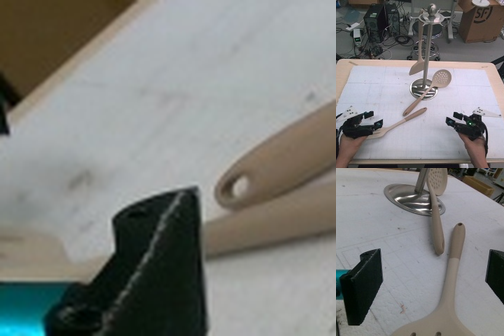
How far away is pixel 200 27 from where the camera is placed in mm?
519

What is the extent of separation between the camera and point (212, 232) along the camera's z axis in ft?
0.936

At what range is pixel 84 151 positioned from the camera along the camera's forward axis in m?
0.467

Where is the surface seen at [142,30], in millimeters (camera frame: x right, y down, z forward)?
(-17, -110, 584)

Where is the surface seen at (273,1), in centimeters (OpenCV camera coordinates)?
(7.2, -11.2, 47.1)

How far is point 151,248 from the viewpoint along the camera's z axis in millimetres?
88

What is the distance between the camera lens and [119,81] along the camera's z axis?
1.728 feet

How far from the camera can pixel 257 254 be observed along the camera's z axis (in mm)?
278

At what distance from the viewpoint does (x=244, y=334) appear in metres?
0.248

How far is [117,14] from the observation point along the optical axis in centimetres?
211.2

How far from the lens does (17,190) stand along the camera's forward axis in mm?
483

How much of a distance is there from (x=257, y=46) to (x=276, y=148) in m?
0.159

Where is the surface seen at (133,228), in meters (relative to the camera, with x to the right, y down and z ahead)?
(-0.004, 0.008, 0.094)

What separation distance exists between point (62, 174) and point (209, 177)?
0.455 ft
